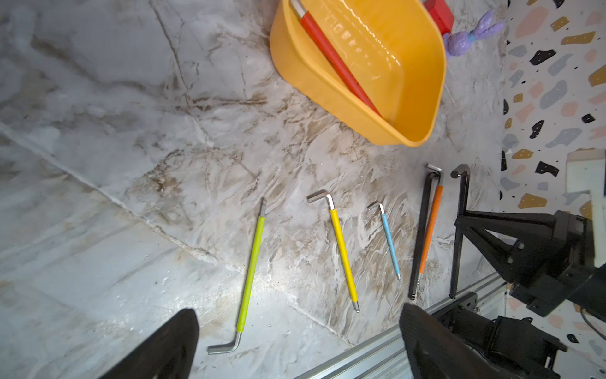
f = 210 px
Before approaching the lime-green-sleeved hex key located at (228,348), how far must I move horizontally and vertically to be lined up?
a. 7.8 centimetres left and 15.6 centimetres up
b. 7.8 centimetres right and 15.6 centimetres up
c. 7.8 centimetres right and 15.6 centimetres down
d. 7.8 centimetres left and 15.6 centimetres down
d.
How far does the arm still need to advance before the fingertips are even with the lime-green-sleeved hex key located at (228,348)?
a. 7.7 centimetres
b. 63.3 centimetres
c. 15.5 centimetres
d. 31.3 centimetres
a.
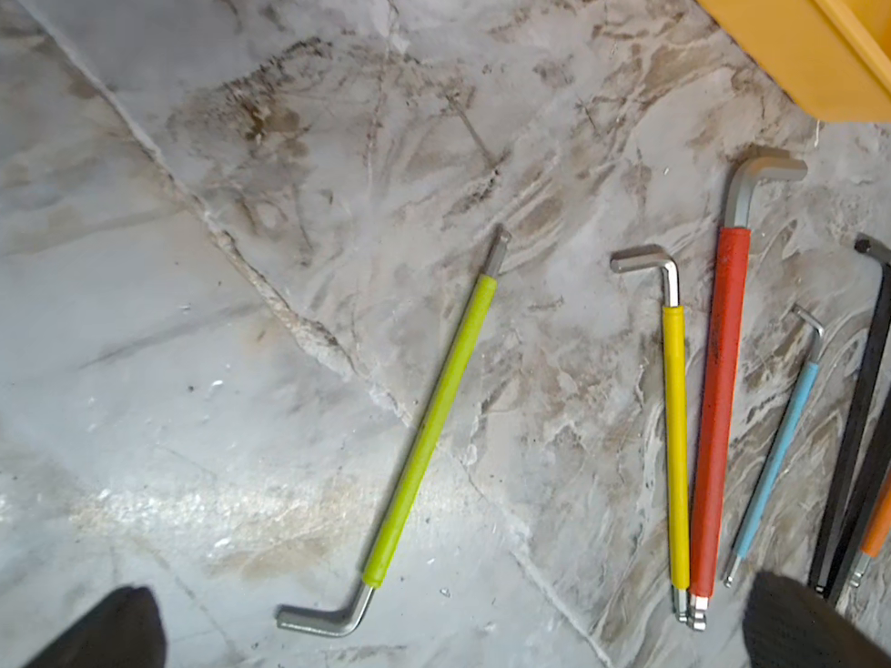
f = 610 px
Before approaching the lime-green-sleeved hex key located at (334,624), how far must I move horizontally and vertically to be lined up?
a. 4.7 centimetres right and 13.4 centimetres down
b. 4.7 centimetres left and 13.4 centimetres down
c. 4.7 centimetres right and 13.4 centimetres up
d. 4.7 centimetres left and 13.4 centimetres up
b.
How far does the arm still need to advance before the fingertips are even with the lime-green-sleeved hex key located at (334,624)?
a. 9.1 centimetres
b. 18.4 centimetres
a.
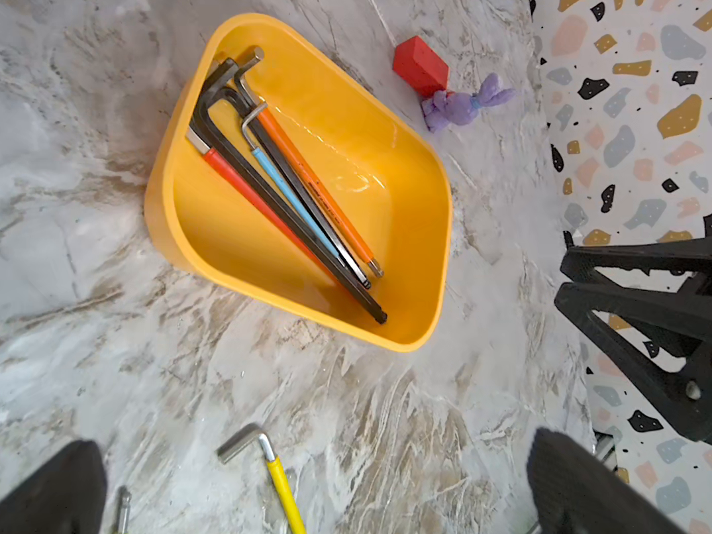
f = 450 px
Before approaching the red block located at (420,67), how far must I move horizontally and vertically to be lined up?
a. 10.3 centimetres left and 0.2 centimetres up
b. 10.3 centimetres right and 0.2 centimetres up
b.
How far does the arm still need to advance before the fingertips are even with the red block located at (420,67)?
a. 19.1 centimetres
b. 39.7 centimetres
b.
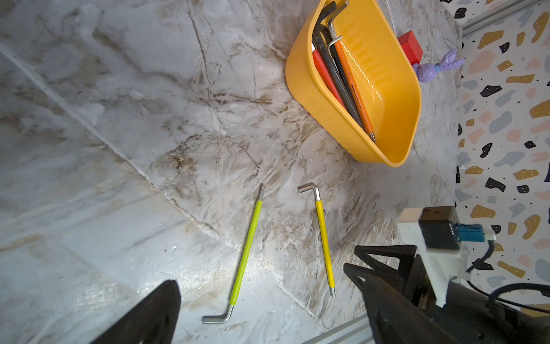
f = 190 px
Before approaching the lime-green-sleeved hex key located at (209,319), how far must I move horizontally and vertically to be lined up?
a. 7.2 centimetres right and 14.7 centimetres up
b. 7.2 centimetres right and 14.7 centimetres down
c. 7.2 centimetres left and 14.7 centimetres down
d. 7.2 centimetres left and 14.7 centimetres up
c.
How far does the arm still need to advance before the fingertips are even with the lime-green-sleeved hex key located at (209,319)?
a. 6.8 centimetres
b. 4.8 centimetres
a.
